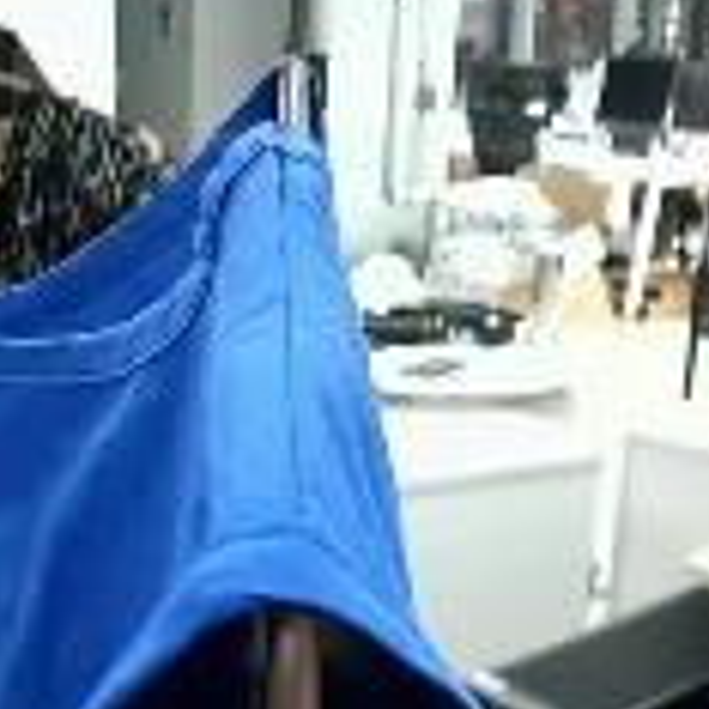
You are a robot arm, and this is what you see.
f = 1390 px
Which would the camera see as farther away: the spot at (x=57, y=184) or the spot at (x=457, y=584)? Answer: spot at (x=457, y=584)
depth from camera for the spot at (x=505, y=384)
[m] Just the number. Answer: 2.90
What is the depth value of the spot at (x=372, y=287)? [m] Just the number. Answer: 3.34
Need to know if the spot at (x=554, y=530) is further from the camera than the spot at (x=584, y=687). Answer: yes
